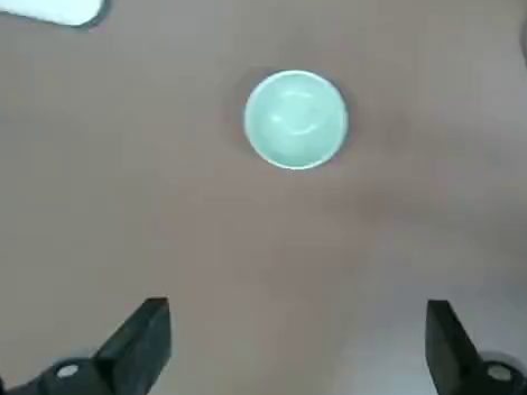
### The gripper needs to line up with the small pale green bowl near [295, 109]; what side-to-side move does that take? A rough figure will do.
4 centimetres left

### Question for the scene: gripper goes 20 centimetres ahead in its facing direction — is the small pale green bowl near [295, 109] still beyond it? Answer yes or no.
yes

